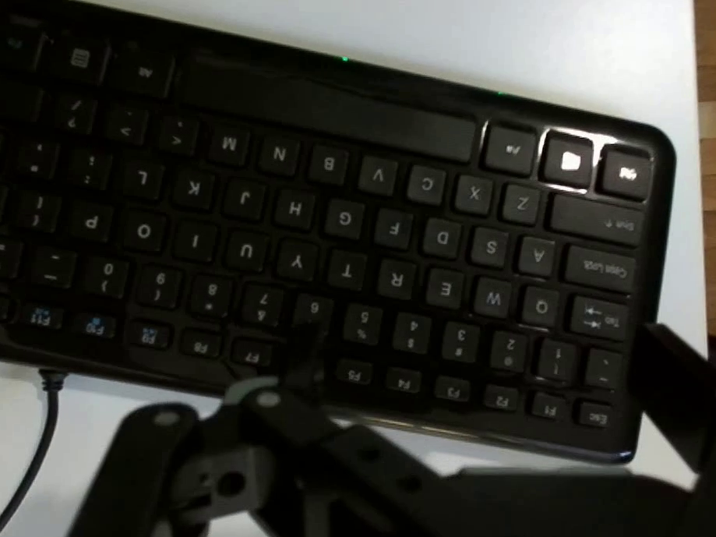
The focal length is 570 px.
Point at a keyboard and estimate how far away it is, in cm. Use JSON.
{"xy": [165, 189], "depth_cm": 21.3}
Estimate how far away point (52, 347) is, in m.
0.206
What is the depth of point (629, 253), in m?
0.224
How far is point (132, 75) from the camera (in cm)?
21.2
